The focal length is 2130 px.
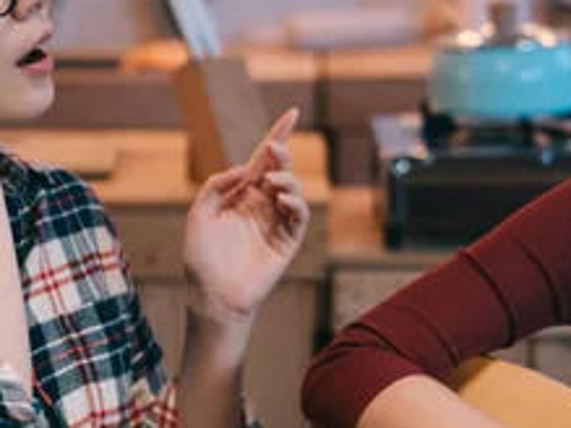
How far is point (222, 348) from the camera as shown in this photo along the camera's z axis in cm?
202

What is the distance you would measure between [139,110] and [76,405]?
2.60 metres

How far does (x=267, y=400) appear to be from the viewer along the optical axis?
3.39 meters

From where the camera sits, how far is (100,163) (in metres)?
3.46

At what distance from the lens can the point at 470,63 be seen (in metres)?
3.34

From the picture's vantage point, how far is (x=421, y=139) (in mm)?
3464

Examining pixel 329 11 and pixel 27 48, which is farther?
pixel 329 11

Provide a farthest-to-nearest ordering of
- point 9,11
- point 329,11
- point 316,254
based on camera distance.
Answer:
point 329,11
point 316,254
point 9,11

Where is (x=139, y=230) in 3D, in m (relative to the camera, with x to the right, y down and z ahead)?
(-0.23, 0.03, 3.33)

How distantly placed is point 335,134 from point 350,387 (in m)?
2.71

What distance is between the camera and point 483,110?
11.0 feet

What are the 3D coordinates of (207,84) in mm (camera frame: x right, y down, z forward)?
(-115, -190, 3154)

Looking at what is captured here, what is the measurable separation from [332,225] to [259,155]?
164 centimetres

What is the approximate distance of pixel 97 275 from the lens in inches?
81.3

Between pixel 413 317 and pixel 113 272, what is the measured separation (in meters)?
0.30

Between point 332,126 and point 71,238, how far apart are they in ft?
8.65

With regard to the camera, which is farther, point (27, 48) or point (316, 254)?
point (316, 254)

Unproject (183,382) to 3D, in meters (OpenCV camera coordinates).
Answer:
(-0.10, 0.16, 2.05)

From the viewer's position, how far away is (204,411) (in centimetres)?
204

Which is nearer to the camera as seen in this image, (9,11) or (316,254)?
(9,11)

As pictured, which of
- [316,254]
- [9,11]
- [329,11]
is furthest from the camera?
[329,11]

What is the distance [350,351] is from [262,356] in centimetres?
135

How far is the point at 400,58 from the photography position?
4.88 m
